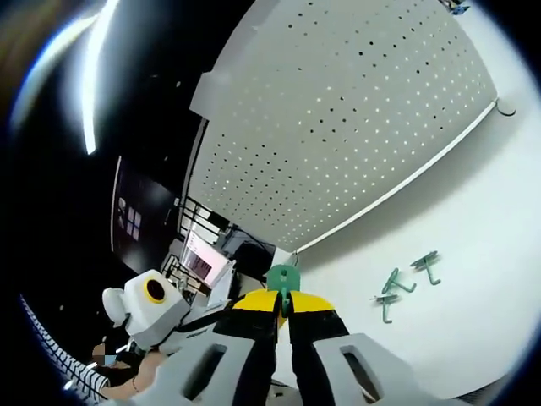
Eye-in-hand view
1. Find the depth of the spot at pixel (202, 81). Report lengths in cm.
216.9
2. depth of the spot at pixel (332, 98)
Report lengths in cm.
22.3
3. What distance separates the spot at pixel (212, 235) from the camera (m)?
4.947
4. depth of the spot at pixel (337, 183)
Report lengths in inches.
13.0
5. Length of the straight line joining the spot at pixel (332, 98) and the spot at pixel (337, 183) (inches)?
6.3
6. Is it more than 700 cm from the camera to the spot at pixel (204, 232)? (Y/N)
N
